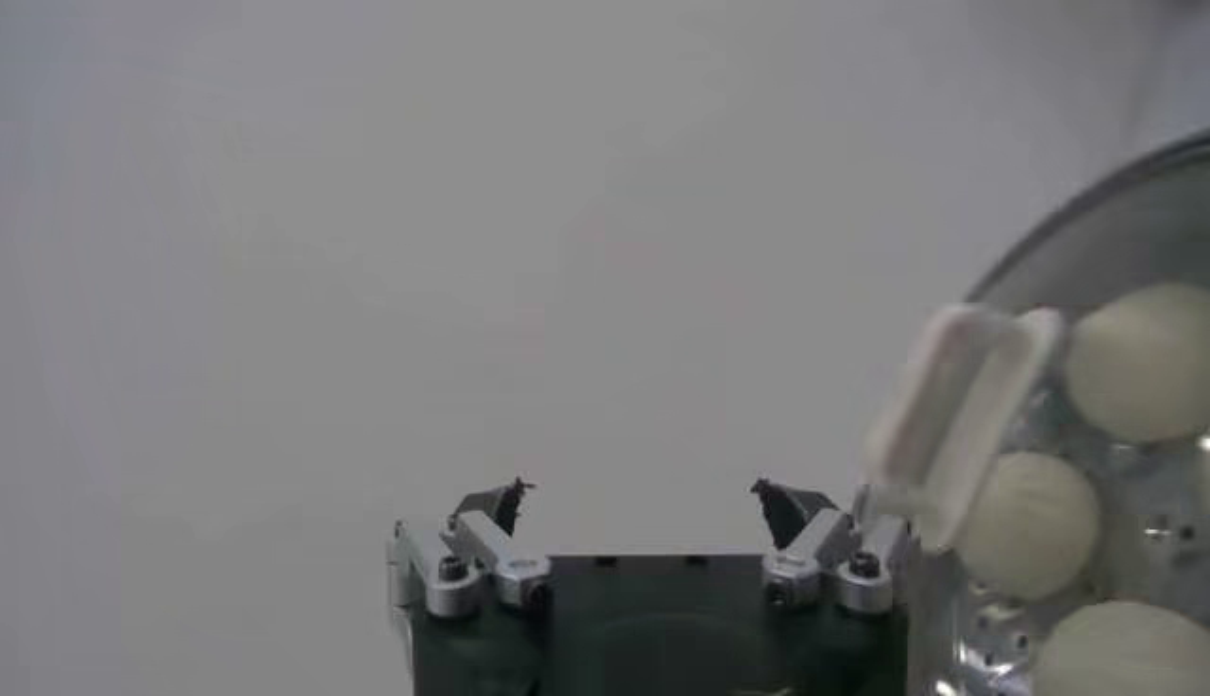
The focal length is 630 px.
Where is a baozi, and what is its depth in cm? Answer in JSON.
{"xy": [1029, 521], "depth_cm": 31.0}
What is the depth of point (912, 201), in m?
0.68
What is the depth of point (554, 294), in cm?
61.7
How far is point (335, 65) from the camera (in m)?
0.61
